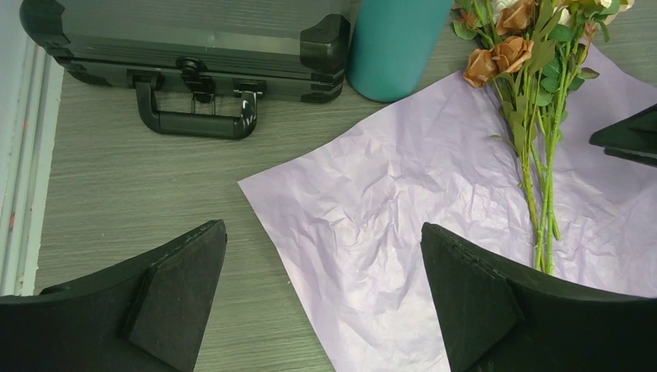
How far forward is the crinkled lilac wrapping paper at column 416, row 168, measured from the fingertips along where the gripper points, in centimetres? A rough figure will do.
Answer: 19
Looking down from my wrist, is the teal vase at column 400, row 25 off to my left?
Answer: no
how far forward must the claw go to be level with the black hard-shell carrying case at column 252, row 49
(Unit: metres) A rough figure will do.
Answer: 0.24
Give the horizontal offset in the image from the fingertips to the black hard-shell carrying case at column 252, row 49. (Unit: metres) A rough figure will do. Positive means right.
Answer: -0.07
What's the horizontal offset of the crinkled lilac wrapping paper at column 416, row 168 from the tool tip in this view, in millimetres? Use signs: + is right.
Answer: 109
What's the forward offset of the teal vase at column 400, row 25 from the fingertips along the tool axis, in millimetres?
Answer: 243
